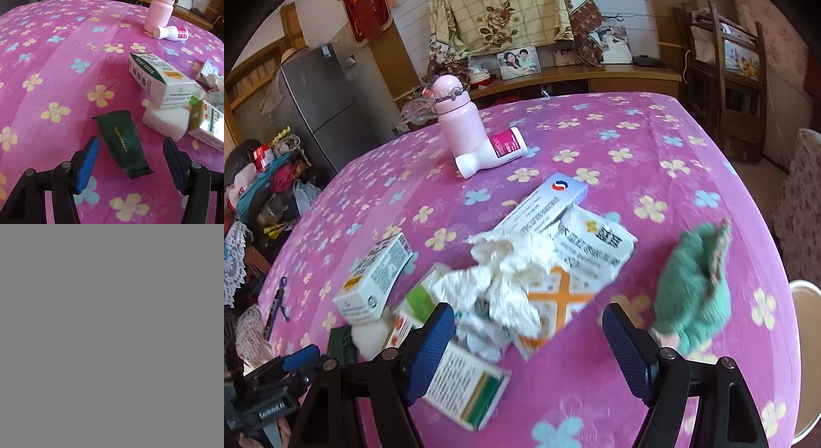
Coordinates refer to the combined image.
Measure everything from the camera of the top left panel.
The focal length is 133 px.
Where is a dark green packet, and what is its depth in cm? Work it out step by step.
Position in the image: (124, 139)
Edges: (109, 150), (139, 138)
Apparent size = sqrt((139 - 109)**2 + (150 - 138)**2) = 32 px
Physical size ~ 3.5 cm
Distance from the camera = focal length * physical size / apparent size = 133 * 3.5 / 32 = 14.5 cm
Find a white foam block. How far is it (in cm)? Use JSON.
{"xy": [165, 120], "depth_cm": 15.4}
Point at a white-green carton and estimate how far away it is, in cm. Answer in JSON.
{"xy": [158, 77], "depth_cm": 14.9}
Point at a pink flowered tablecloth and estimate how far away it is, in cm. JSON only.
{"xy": [51, 57], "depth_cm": 22.2}
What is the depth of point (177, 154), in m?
0.087
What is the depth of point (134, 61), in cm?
19.9
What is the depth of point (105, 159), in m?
0.149
